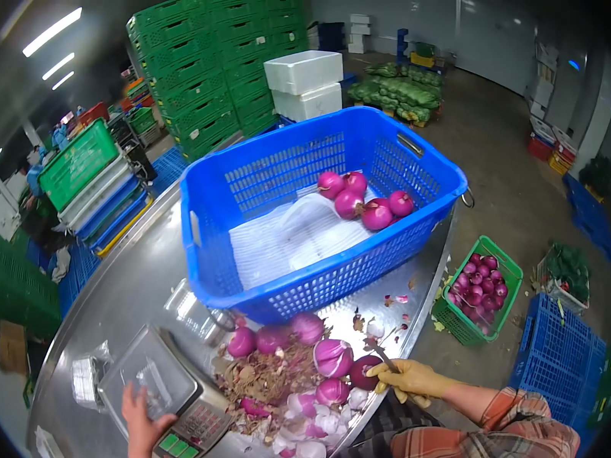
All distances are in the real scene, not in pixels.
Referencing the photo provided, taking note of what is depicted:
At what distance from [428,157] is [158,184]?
2379 millimetres

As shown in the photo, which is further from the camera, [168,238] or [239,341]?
[168,238]

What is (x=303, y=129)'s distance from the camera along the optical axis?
2.030ft

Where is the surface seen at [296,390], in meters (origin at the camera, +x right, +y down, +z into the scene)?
(-0.019, 0.369, 0.444)

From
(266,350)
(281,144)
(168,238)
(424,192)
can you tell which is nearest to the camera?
(266,350)

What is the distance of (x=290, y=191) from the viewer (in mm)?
764

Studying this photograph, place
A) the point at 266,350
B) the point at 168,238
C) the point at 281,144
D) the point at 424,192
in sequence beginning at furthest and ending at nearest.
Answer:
1. the point at 168,238
2. the point at 281,144
3. the point at 424,192
4. the point at 266,350

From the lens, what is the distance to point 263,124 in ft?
7.803

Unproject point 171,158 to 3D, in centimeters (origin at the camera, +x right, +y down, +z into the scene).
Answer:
(-160.8, -85.0, 239.1)

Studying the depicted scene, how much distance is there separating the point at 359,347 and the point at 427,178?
45.9 centimetres

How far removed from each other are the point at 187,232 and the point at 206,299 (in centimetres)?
15.7

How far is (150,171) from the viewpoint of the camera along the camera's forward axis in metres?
2.079

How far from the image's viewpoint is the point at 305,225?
29.22 inches

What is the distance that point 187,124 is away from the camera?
1708mm

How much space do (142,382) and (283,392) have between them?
36.8 centimetres

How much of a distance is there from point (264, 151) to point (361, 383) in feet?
2.098

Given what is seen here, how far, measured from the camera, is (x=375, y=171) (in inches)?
29.72

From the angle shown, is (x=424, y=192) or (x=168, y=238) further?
(x=168, y=238)

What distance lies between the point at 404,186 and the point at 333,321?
435mm

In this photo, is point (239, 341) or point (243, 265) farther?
point (243, 265)

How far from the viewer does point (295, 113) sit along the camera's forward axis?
2051 mm

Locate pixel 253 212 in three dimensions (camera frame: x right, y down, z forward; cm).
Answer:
(-17.1, -5.3, 76.1)

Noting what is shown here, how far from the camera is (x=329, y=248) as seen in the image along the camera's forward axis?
686 mm
